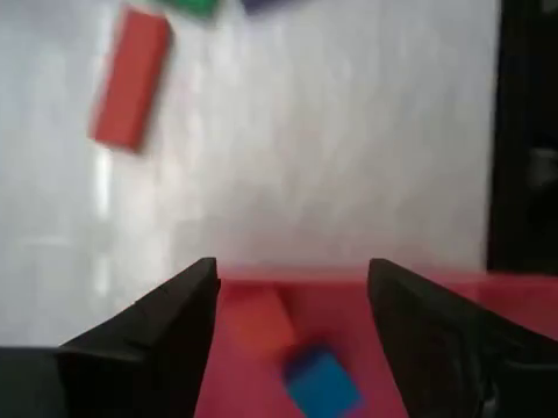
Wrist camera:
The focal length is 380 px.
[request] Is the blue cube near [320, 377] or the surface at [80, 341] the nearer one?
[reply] Of the blue cube near [320, 377] and the surface at [80, 341], the camera is closer to the surface at [80, 341].
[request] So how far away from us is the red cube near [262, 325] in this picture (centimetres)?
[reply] In camera coordinates, the red cube near [262, 325] has a depth of 19.9 centimetres.
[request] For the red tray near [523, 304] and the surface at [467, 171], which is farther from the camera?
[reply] Comparing the surface at [467, 171] and the red tray near [523, 304], the more distant object is the surface at [467, 171].
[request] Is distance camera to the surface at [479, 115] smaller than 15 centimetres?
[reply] no
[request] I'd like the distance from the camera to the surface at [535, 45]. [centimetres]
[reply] In camera coordinates, the surface at [535, 45] has a depth of 23.6 centimetres.
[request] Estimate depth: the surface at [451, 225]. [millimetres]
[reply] Looking through the camera, the surface at [451, 225] is about 235 millimetres away.
